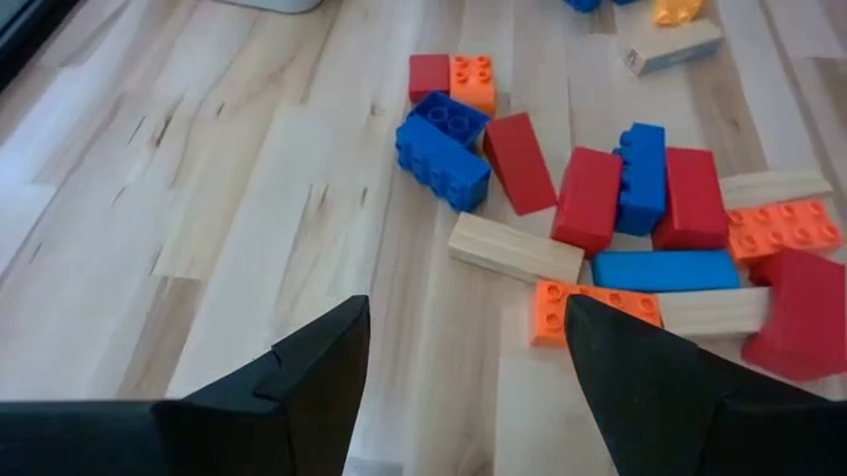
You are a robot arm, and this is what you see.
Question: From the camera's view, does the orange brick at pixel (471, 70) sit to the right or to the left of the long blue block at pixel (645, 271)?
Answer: Left.

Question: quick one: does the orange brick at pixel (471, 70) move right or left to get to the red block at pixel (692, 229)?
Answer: Right.

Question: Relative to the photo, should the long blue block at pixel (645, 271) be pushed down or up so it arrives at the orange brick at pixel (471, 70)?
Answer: Up.

